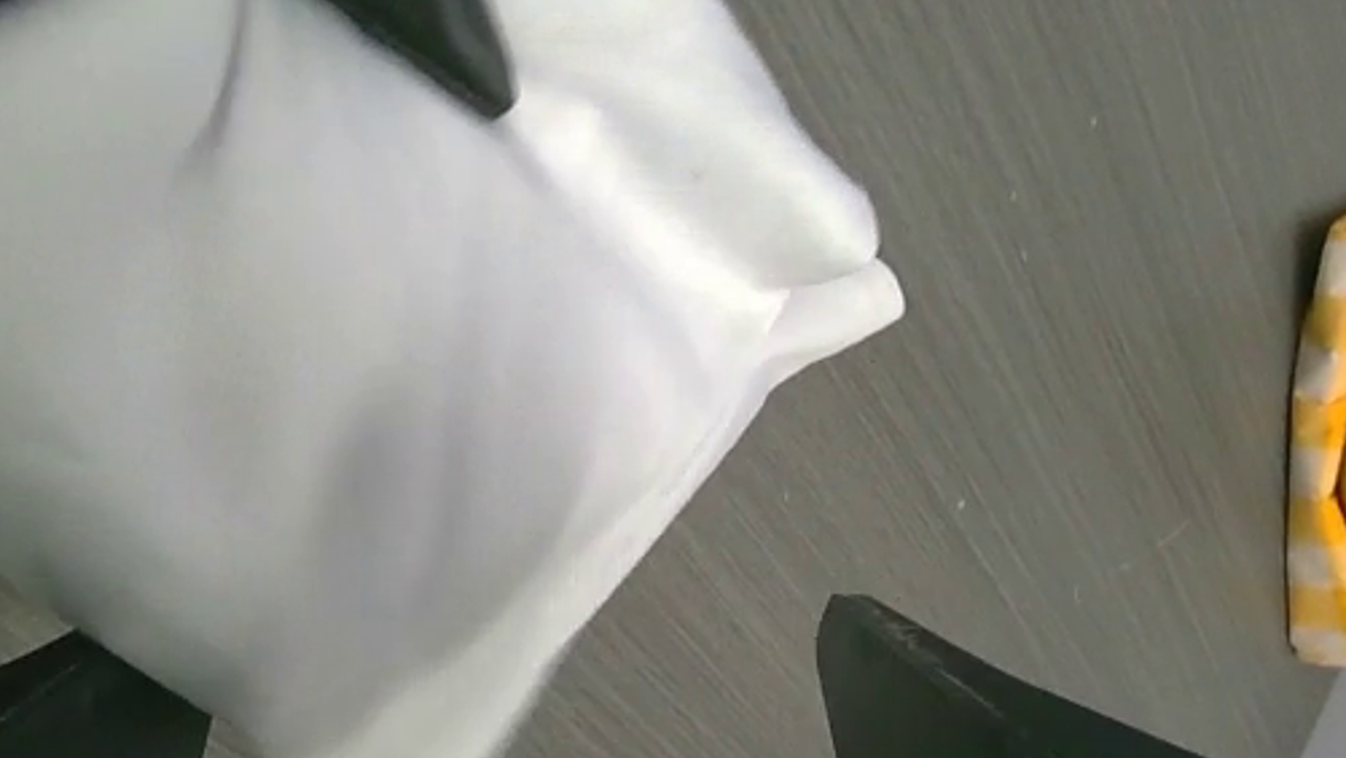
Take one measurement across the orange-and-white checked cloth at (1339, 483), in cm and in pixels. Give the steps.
Real span ~ 22.5 cm
Endpoints: (1339, 221), (1339, 665)
Apparent span = 665 - 221 = 444 px
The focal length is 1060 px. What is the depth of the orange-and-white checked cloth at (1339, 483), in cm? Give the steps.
Depth = focal length * real span / apparent span = 1060 * 22.5 / 444 = 53.7 cm
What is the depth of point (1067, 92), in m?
0.372
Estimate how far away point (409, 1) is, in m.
0.145
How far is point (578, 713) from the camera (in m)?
0.280
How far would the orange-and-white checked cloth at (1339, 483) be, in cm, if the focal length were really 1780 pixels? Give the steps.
Depth = focal length * real span / apparent span = 1780 * 22.5 / 444 = 90.2 cm
